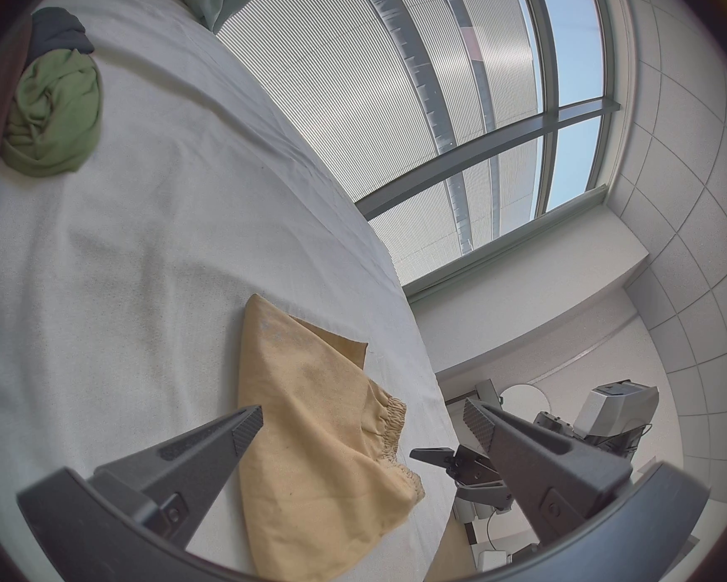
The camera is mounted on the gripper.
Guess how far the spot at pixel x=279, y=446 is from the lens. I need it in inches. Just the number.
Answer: 4.8
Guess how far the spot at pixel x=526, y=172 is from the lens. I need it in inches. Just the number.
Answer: 54.8
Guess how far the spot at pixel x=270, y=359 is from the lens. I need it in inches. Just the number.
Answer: 6.1
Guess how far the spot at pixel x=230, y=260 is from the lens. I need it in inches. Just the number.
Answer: 7.7
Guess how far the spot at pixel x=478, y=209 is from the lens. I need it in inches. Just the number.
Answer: 62.1
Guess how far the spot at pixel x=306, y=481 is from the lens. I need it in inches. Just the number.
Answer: 4.6
